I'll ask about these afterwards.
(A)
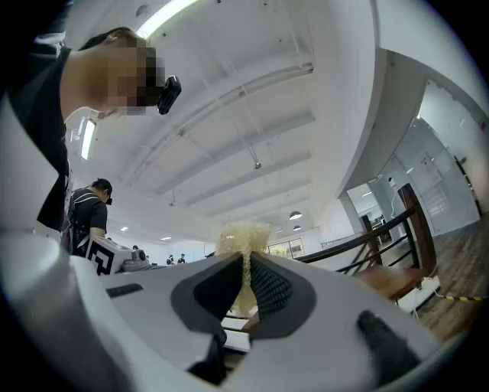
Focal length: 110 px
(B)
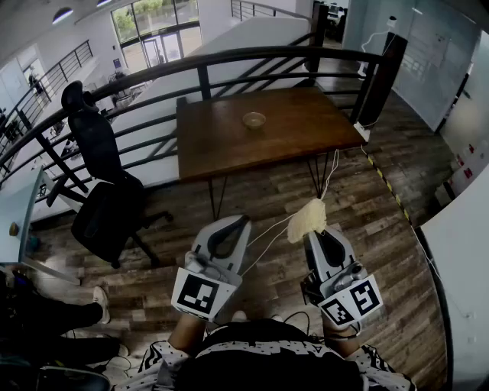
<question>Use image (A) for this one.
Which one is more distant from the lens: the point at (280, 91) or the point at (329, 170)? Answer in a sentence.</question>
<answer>Out of the point at (280, 91) and the point at (329, 170), the one further from the camera is the point at (329, 170).</answer>
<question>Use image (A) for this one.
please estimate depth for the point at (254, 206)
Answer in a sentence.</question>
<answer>The estimated depth of the point at (254, 206) from the camera is 6.24 m.</answer>
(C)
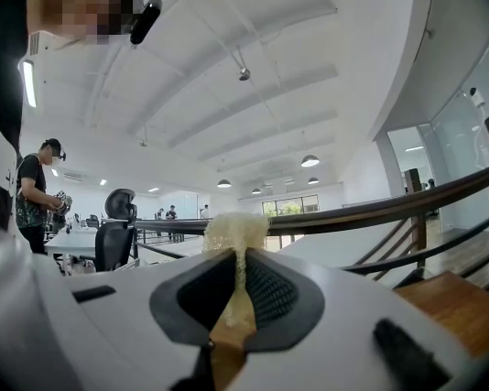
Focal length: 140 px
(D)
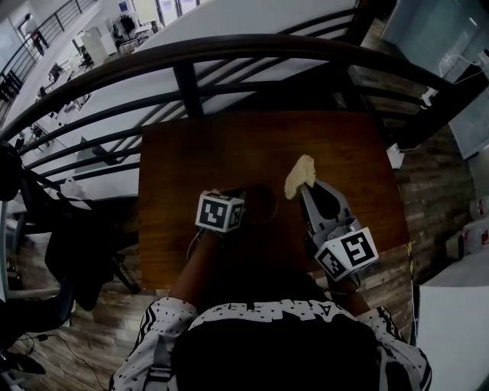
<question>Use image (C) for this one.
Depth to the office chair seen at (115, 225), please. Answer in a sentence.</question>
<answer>The office chair seen at (115, 225) has a depth from the camera of 0.60 m.</answer>
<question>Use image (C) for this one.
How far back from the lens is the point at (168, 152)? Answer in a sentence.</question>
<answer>From where the picture was taken, the point at (168, 152) is about 5.17 m away.</answer>
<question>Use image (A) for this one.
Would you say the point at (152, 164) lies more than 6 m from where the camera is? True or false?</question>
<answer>False.</answer>
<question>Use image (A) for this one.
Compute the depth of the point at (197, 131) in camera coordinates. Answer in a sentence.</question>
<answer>The z-distance from the camera to the point at (197, 131) is 2.45 m.</answer>
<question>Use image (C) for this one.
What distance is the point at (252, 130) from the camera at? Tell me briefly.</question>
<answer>The camera depth at the point at (252, 130) is 4.48 m.</answer>
